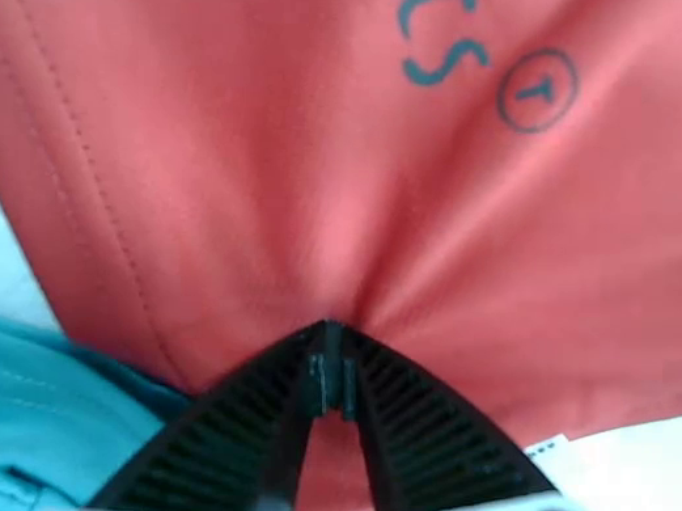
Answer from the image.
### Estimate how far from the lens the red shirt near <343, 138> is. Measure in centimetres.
11.2 cm

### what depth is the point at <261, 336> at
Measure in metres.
0.126 m

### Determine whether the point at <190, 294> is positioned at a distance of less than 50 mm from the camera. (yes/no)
no

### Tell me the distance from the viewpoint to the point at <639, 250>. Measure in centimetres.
12.5 cm

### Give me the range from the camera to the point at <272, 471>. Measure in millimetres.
91 mm

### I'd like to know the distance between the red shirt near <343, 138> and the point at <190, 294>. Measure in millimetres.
44 mm

